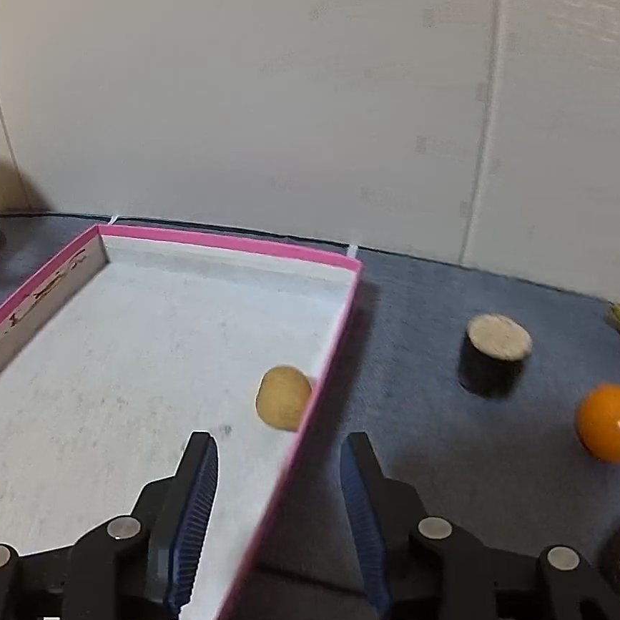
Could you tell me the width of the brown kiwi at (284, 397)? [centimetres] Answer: 2.3 centimetres
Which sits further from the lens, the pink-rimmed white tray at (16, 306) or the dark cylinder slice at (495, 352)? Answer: I think the pink-rimmed white tray.
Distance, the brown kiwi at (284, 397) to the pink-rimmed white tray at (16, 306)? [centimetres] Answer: roughly 17.2 centimetres
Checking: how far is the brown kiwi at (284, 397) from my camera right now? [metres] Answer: It's about 0.182 metres away.
